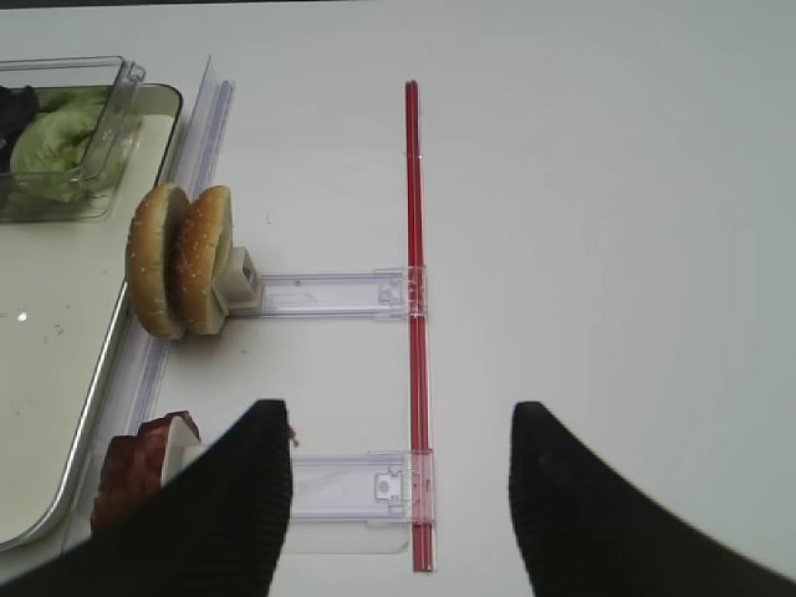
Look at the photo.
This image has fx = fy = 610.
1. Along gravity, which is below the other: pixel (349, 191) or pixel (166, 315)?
pixel (349, 191)
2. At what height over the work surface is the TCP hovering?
0.220 m
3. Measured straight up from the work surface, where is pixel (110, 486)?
0.055 m
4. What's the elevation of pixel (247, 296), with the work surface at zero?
0.016 m
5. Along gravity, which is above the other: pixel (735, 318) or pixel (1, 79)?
pixel (1, 79)
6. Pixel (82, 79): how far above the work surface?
0.030 m
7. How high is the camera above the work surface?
0.337 m
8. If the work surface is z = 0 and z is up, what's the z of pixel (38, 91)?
0.025 m
